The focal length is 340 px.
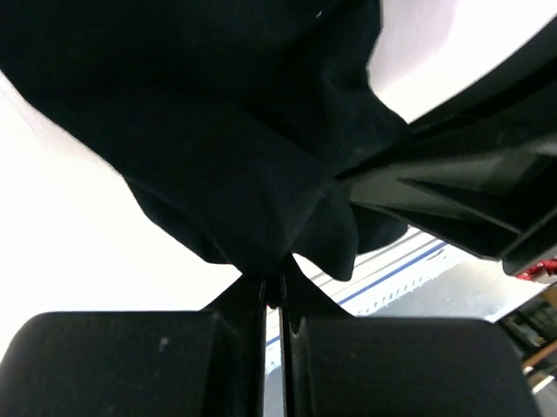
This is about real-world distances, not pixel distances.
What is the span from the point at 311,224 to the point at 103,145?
0.081 meters

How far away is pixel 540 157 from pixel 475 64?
134 mm

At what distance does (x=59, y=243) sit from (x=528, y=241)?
0.201 metres

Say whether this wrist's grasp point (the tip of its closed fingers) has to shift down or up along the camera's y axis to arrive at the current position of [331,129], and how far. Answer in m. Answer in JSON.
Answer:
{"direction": "up", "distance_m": 0.049}

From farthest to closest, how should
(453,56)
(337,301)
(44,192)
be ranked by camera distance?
(337,301), (453,56), (44,192)

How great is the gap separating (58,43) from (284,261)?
100 mm

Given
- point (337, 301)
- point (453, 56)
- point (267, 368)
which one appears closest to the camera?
point (267, 368)

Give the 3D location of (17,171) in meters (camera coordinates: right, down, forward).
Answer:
(-0.102, -0.015, 0.132)

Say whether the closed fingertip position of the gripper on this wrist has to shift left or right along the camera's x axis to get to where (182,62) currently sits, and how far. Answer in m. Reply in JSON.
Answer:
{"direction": "left", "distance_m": 0.032}

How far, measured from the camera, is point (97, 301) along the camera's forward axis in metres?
0.195

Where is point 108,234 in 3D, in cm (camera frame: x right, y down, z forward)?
(-8.5, 1.2, 16.9)

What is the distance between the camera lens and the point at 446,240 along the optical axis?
0.149 meters

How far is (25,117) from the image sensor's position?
122 mm

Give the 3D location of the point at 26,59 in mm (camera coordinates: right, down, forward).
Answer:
(-78, -47, 105)

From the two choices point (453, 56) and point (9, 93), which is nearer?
point (9, 93)

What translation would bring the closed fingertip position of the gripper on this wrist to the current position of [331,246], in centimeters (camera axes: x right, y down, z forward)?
(2.6, -0.3, 0.0)

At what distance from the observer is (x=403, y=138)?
137mm

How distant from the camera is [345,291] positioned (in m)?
0.334

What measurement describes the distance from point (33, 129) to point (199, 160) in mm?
67

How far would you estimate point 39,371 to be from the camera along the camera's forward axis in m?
0.031

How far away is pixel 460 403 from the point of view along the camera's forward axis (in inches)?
1.16

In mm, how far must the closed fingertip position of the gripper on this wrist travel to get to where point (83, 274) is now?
105

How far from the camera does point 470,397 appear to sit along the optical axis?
0.030 metres

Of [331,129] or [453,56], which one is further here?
[453,56]

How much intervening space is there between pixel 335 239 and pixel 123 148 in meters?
0.089

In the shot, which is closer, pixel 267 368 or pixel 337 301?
pixel 267 368

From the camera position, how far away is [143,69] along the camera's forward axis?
0.119 metres
